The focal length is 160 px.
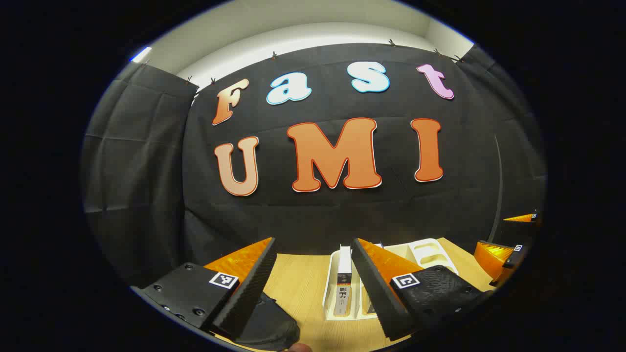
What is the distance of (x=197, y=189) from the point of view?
2.010 ft

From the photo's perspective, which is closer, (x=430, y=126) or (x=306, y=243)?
(x=430, y=126)

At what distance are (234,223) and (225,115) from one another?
54.1cm

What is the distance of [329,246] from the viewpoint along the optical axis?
52.0 cm

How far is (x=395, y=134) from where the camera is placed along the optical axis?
0.41 m

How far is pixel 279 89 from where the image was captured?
494 mm

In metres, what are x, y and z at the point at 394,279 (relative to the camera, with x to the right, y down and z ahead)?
(0.048, 0.067, 0.064)

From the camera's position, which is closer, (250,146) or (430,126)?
(430,126)

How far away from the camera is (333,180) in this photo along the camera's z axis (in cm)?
46.7

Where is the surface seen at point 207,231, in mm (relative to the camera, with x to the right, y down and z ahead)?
(-524, 303, 616)

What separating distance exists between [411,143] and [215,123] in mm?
772

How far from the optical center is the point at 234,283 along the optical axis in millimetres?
59

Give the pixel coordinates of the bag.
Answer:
(266,325)

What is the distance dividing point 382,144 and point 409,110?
0.556ft

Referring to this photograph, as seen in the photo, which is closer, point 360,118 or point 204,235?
point 360,118

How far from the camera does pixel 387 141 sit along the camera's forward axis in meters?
0.42

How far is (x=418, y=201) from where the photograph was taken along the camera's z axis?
16.13 inches

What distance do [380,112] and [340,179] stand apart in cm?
27.2
